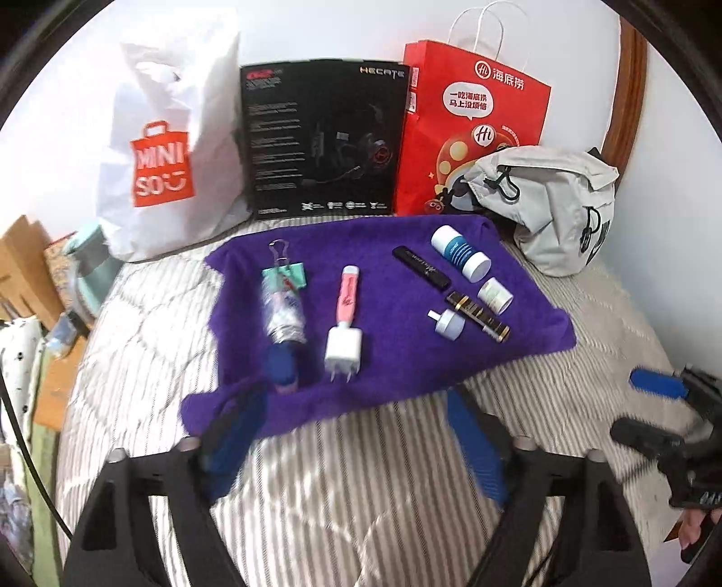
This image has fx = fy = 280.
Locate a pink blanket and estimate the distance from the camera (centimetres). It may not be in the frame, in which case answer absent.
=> absent
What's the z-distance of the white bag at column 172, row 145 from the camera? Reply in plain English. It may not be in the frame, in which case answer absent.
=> The white bag at column 172, row 145 sits about 21.3 centimeters away.
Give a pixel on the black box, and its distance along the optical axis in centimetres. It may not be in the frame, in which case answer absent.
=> column 323, row 136, 30.4 centimeters
